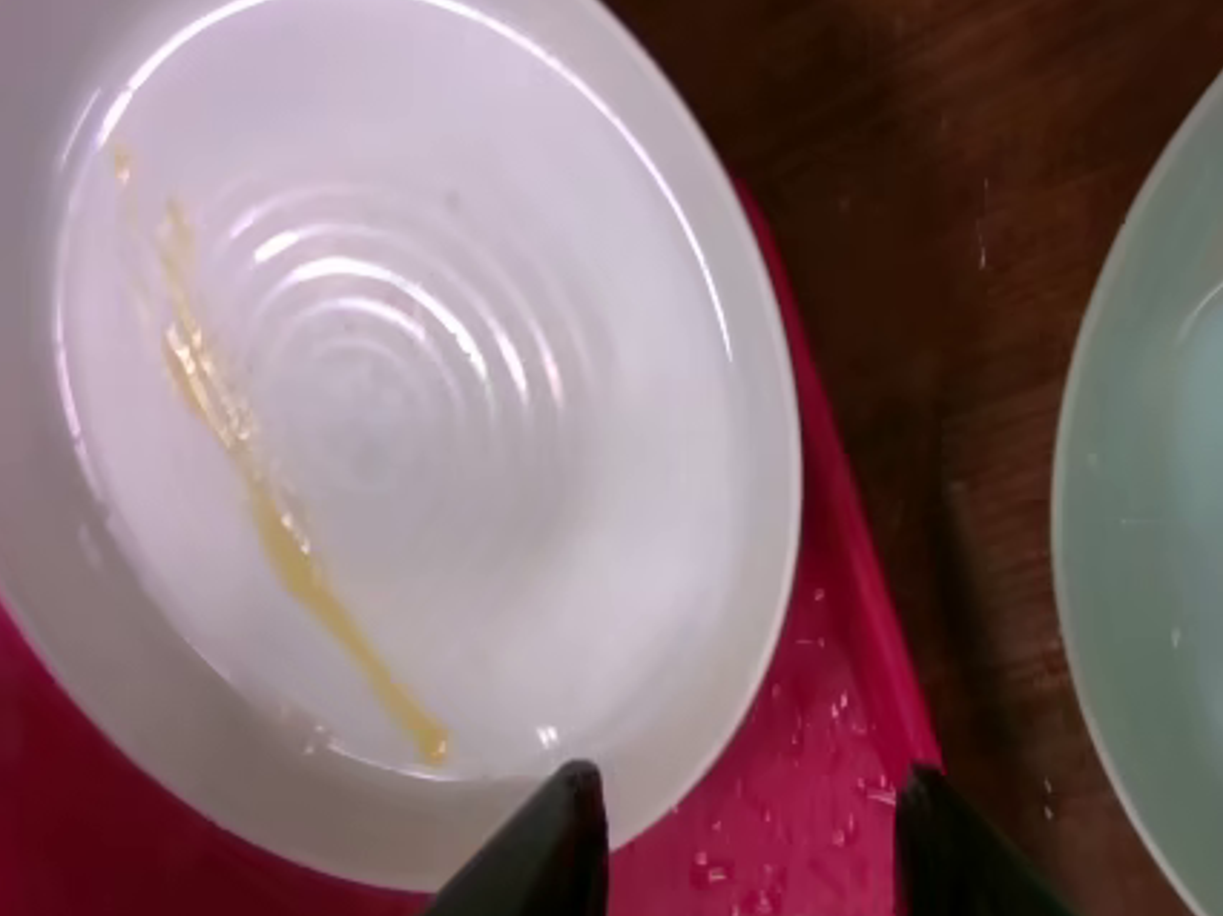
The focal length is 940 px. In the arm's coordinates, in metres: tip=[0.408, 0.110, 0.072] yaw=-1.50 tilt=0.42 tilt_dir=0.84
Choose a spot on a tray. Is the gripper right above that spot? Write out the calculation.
Tray: at (33, 868)
Spot straight below the gripper: (870, 614)
Gap right in the image ≈ -0.235 m
Gap up in the image ≈ -0.101 m
Image right, in the arm's axes = (cos(yaw), sin(yaw)) = (cos(-1.50), sin(-1.50)) = (0.071, -0.997)
Image up, in the arm's axes = (-sin(yaw), cos(yaw)) = (0.997, 0.071)
Move = gap right · image right + gap up · image up = -0.235 · (0.071, -0.997) + (-0.101) · (0.997, 0.071) = (-0.117, 0.227) m
Goal = tip + move = (0.408, 0.110) + (-0.117, 0.227) = (0.291, 0.337) m
Distance to move = √((-0.117)² + 0.227²) = 0.255 m
Lined up (within 0.02 m)? 0.255 ≥ 0.02, so no
